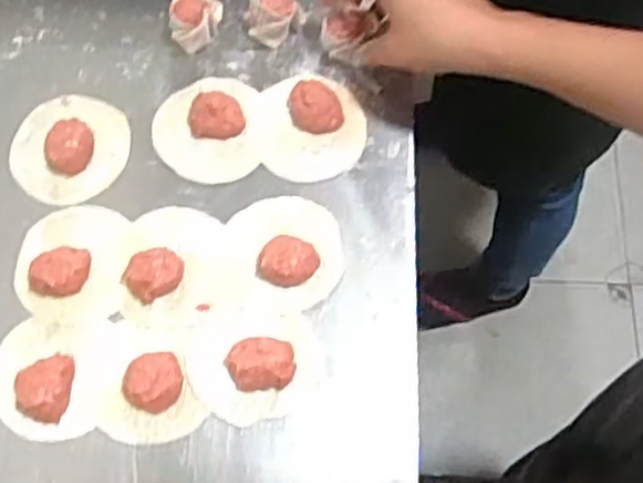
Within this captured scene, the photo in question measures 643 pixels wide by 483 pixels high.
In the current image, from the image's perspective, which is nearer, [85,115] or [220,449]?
[220,449]

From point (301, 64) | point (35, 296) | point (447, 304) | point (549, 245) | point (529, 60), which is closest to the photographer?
point (529, 60)

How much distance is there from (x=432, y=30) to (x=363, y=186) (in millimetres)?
119

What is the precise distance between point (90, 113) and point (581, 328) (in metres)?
0.970

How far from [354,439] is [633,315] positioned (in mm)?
976

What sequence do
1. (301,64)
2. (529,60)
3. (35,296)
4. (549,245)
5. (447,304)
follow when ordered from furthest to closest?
(447,304) > (549,245) > (301,64) > (35,296) > (529,60)

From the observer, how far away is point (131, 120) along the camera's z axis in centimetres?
56.3

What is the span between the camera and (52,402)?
1.556 feet

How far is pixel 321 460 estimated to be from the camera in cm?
47.8

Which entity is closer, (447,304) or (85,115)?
(85,115)

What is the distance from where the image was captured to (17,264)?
0.525 meters

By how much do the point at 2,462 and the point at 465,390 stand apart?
34.90 inches

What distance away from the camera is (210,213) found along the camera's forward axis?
1.769ft

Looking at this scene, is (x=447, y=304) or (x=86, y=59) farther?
(x=447, y=304)

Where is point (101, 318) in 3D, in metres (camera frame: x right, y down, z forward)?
(-0.143, 0.050, 0.509)

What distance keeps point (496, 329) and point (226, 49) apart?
2.775ft

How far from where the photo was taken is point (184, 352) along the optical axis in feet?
1.638

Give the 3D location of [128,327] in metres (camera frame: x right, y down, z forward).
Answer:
(-0.124, 0.055, 0.506)

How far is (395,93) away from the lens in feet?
1.881

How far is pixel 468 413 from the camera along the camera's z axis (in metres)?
1.235

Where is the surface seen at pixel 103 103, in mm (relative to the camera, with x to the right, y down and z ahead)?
(-157, -99, 566)

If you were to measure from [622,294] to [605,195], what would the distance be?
18.6 cm

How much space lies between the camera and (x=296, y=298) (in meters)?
0.512
